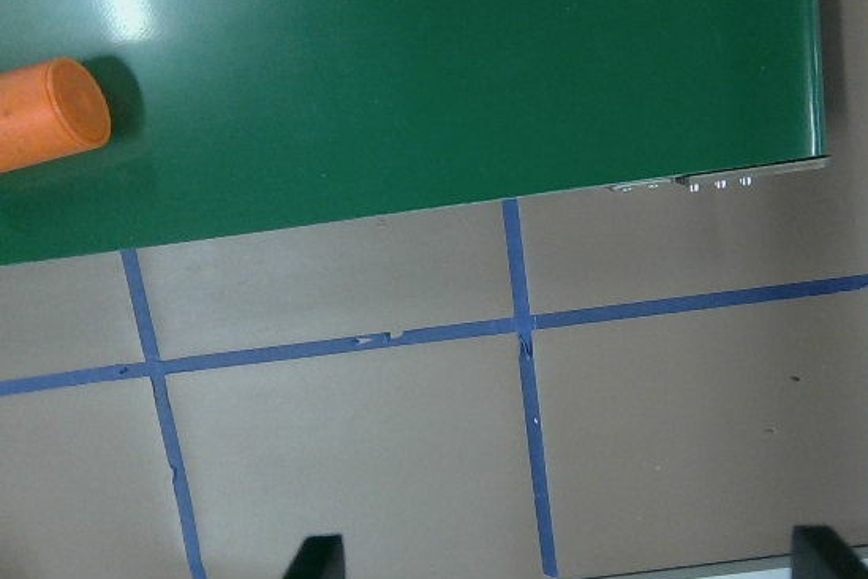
Tell me how the hand must move, in its own frame, to be at the orange cylinder.
232 millimetres left; 118 millimetres up; 207 millimetres forward
